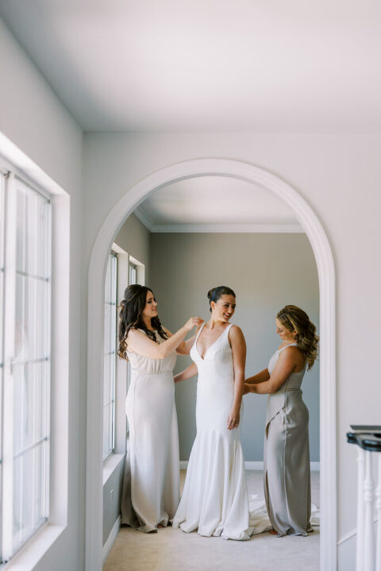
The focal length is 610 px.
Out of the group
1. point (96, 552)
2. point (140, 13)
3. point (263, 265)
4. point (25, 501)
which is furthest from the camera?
point (263, 265)

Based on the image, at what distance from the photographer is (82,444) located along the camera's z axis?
3.38m

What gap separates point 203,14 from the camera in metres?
2.13

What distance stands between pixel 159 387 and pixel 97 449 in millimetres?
1132

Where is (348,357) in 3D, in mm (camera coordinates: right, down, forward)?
(881, 402, 3391)

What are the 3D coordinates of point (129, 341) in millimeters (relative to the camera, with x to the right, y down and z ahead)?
(-437, 406, 4387)

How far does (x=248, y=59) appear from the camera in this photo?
8.21ft

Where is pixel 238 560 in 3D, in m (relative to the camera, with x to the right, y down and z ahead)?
(0.31, 1.76, 3.91)

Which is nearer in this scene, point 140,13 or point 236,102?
point 140,13

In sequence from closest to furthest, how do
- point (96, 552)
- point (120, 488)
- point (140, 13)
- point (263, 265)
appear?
point (140, 13) < point (96, 552) < point (120, 488) < point (263, 265)

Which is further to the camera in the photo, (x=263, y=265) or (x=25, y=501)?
(x=263, y=265)

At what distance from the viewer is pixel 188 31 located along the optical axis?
2.26 metres

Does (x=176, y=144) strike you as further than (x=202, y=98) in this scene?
Yes

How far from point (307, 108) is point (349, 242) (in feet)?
2.63

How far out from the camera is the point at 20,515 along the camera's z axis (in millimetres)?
2637

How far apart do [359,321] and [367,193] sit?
73 cm

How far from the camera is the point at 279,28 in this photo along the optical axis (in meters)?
2.23

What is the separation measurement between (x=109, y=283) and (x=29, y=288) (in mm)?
2241

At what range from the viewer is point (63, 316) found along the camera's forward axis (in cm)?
311

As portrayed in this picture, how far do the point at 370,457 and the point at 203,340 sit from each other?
2367mm

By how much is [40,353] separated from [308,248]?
4675mm

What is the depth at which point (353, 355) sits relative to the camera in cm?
339

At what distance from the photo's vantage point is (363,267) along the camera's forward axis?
342 cm
